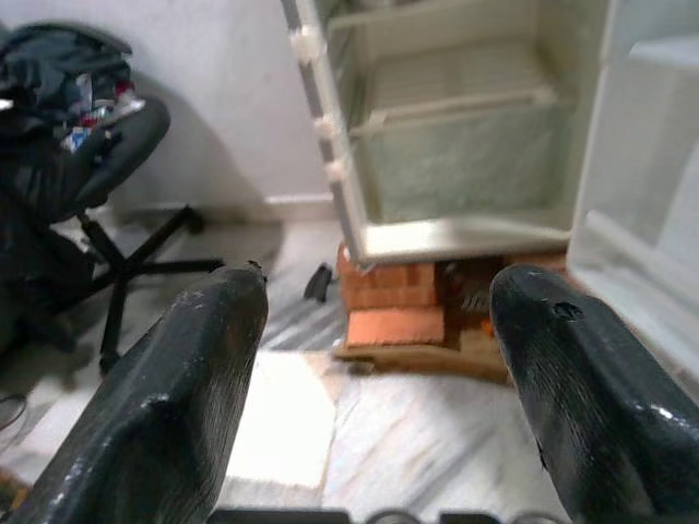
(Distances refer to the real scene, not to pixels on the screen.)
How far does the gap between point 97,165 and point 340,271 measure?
21.41 inches

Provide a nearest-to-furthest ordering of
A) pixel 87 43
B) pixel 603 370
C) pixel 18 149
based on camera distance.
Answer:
pixel 603 370
pixel 18 149
pixel 87 43

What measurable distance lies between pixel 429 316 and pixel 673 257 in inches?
18.59

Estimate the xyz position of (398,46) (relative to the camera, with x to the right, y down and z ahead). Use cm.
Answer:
(9.9, -45.1, 92.6)

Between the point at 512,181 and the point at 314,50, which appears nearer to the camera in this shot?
the point at 314,50

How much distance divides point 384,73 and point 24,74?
74.7 centimetres

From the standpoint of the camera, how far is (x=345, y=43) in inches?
31.70

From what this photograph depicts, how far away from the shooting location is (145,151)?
100.8 centimetres

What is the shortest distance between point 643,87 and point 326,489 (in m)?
0.78

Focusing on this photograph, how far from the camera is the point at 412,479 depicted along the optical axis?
791 mm

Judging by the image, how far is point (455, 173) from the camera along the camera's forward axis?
85.7 centimetres

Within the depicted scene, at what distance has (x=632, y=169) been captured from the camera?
56.0cm

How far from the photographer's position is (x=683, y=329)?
1.831ft

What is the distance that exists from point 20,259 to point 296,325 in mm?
584

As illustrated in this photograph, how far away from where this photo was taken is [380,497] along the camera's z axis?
2.561ft

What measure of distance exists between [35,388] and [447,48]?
1283 mm

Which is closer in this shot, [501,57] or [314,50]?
[314,50]

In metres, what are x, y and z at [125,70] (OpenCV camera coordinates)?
(-0.532, -0.451, 1.041)

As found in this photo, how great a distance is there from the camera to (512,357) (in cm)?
8.9

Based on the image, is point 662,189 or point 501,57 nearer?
point 662,189

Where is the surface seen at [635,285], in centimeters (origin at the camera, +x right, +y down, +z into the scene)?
(39.8, 3.4, 61.5)

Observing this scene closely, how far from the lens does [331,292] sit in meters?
1.16

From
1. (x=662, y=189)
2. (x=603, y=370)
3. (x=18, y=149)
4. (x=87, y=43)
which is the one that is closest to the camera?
(x=603, y=370)
